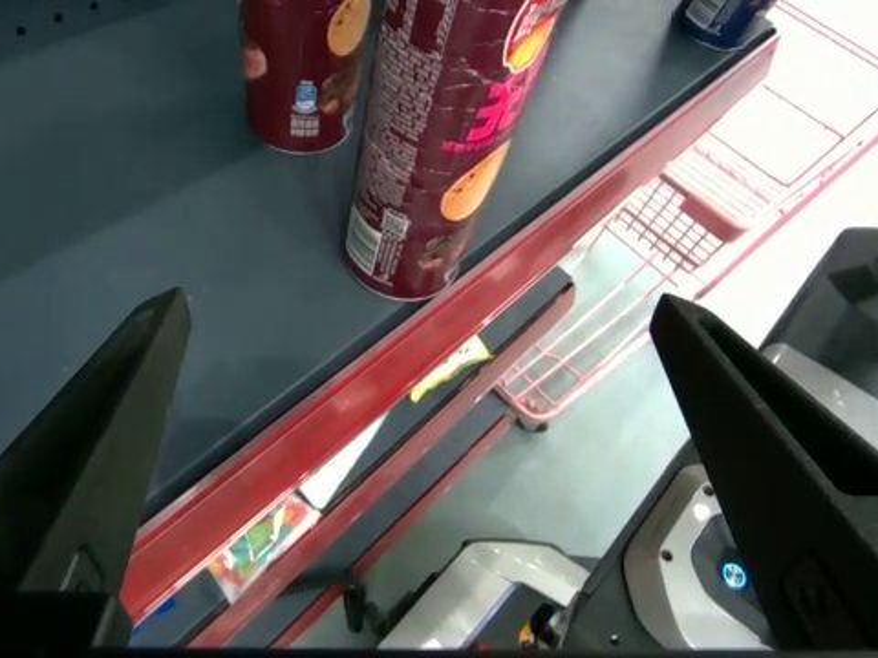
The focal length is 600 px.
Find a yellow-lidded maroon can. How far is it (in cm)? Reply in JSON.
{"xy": [460, 46], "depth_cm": 19.9}
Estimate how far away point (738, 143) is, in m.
1.039
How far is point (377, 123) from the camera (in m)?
0.245
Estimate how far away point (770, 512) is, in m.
0.090
